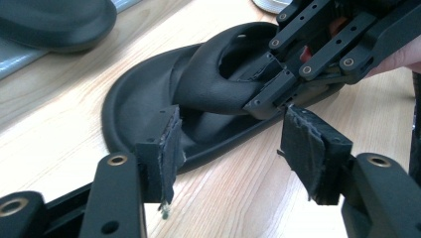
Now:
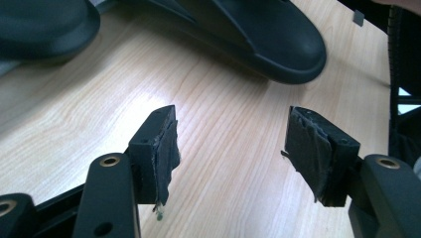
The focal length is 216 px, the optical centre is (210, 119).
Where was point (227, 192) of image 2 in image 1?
[228, 182]
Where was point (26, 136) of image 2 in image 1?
[45, 116]
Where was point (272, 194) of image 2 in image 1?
[275, 189]
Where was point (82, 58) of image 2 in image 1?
[100, 49]
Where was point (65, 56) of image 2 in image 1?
[82, 44]
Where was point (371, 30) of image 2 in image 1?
hidden
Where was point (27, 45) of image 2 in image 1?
[50, 33]
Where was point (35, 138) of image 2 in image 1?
[52, 118]
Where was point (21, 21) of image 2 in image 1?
[48, 13]
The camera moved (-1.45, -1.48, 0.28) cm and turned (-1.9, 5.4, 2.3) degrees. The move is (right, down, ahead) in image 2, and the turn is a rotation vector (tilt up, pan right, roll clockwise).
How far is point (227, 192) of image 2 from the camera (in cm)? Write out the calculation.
In image 1: (228, 182)
Lens distortion: small
With the camera's turn undone = (228, 182) rotated by (1.9, -5.4, -2.3) degrees = (210, 174)
Shift in y = 174 - 192 = -18 px
Pixels from centre = 174 - 119 = 55 px
Depth = (focal length * move down - pixels from centre * move ahead) / shift = (216 * (-1.48) - 55 * 0.28) / (-18) = (-319.68 - 15.4) / (-18) = -335.08 / (-18) = 18.6 cm
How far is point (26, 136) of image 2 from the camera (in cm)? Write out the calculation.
In image 1: (45, 116)
Lens distortion: small
With the camera's turn undone = (45, 116) rotated by (1.9, -5.4, -2.3) degrees = (10, 116)
Shift in y = 116 - 136 = -20 px
Pixels from centre = 116 - 119 = -3 px
Depth = (focal length * move down - pixels from centre * move ahead) / shift = (216 * (-1.48) - (-3) * 0.28) / (-20) = (-319.68 - (-0.84)) / (-20) = -318.84 / (-20) = 15.9 cm
